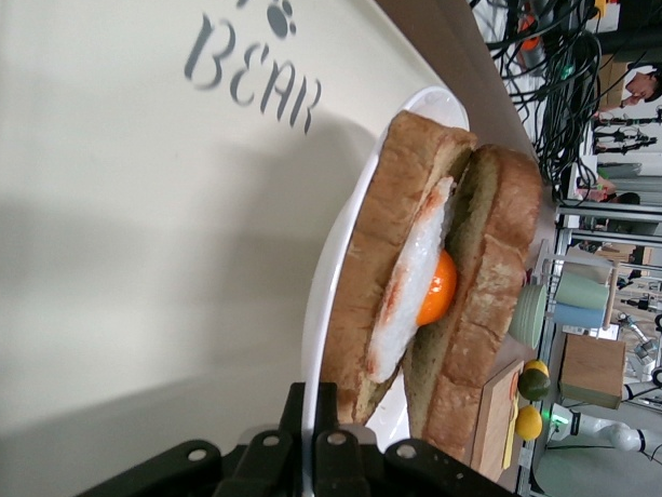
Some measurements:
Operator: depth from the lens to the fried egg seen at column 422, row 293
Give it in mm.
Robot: 156 mm
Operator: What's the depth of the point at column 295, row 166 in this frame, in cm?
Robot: 20.9 cm
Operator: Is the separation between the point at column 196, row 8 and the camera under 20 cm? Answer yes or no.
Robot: Yes
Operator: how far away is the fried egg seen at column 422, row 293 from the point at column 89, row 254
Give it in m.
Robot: 0.114 m
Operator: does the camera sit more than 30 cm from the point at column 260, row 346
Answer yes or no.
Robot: No
